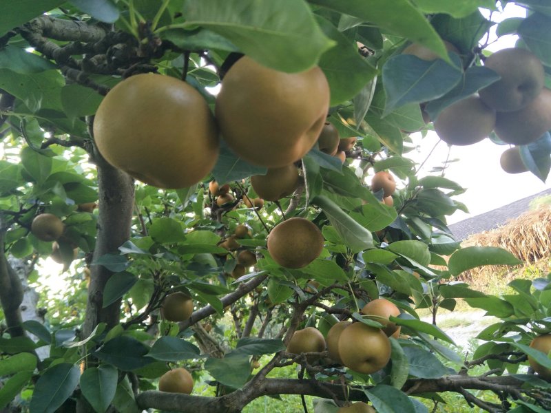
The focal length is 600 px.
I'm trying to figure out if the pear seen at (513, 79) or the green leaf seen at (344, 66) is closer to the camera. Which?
green leaf
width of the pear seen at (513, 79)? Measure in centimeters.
7.6
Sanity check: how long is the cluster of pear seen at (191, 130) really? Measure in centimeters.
19.9
